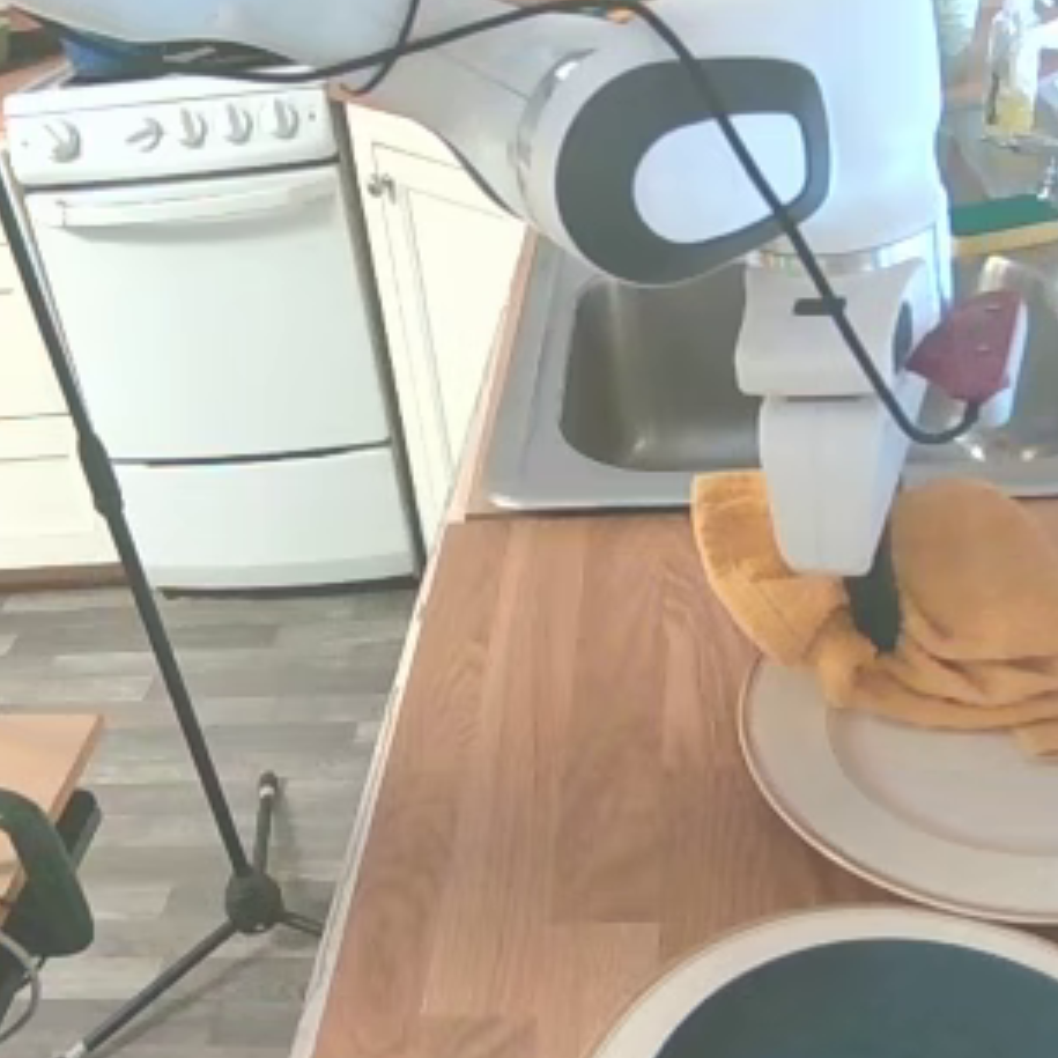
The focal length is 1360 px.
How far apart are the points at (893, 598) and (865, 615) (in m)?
0.020
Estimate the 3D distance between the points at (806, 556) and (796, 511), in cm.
2.1
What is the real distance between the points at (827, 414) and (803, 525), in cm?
4.8
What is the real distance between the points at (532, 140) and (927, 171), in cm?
16.5
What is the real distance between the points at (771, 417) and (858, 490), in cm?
4.6
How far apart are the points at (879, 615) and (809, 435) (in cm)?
16.4
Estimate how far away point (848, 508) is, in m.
0.550
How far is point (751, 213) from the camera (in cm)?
51.3
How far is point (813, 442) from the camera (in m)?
0.547
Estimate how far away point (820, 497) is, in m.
0.553
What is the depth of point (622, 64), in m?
0.503
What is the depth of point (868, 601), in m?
0.671
